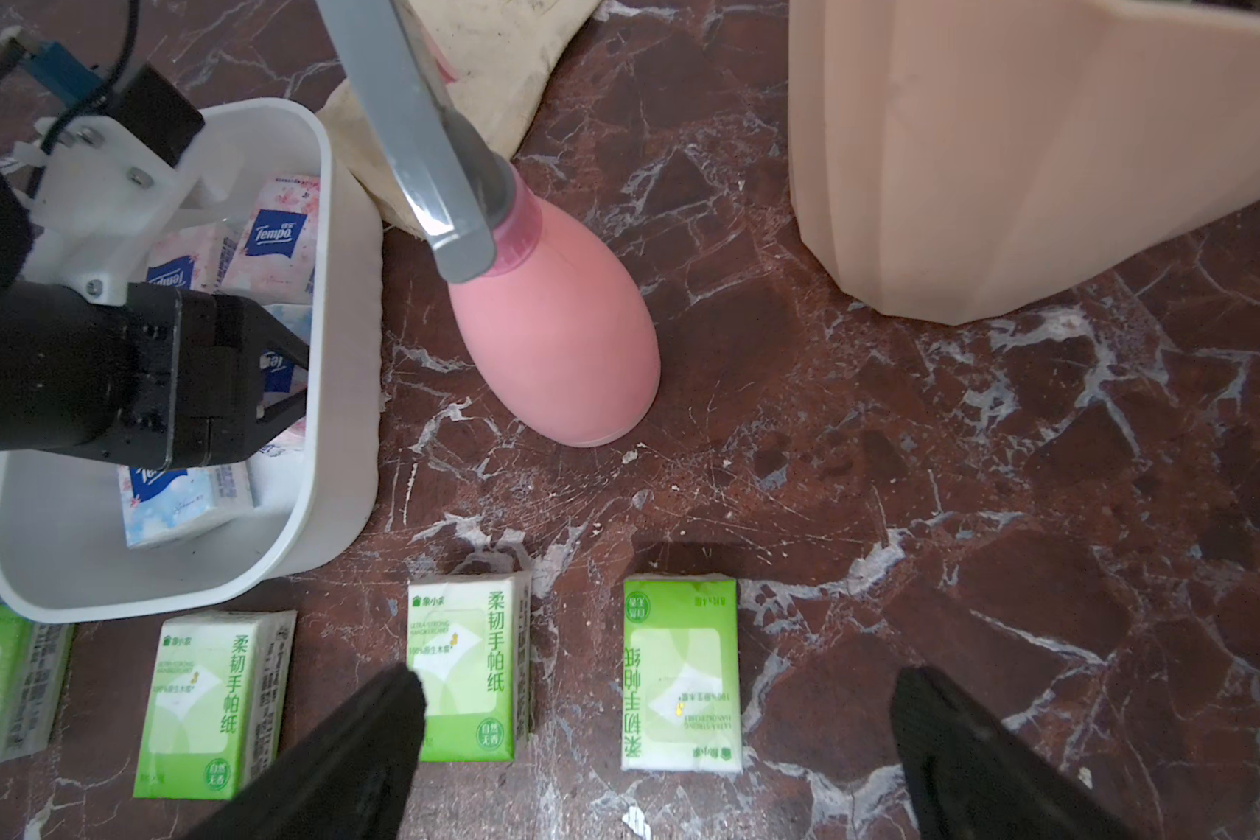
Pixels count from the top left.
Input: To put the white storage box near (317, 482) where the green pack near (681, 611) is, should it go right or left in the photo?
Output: right
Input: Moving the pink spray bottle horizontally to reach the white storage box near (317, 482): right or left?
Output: left
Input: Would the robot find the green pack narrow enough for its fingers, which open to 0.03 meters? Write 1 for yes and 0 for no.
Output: 0
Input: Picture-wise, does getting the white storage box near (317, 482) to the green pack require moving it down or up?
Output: down
